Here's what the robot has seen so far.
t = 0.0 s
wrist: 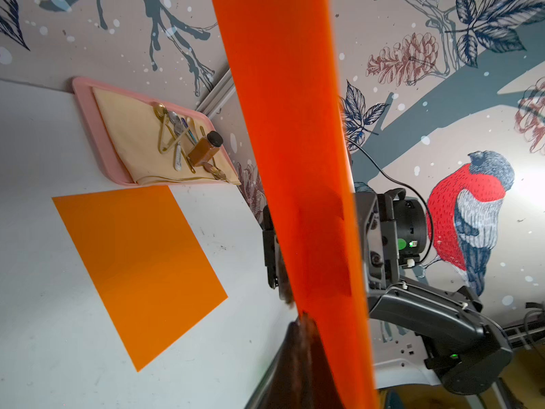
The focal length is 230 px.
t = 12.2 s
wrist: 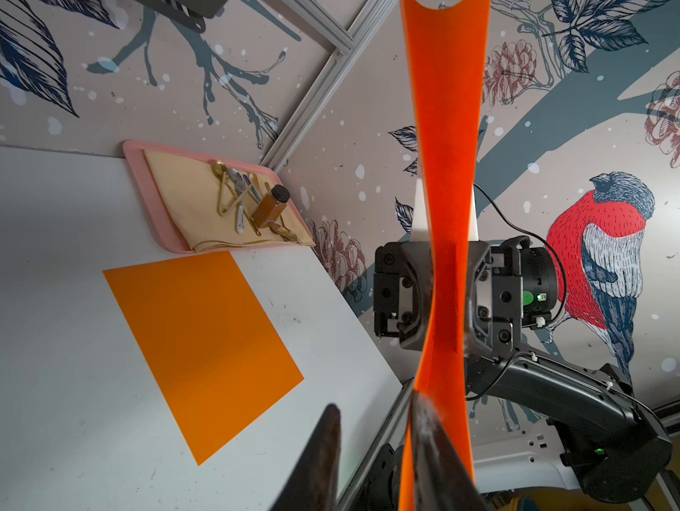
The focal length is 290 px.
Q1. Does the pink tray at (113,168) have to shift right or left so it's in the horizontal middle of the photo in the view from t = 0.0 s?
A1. right

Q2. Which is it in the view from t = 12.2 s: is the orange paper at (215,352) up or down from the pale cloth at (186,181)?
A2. down

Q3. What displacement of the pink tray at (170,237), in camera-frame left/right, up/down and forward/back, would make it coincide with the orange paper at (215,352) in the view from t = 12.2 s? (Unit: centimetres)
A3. right by 11.3, down by 17.8, back by 5.5

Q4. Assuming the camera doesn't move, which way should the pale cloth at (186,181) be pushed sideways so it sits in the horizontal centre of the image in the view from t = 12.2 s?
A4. right

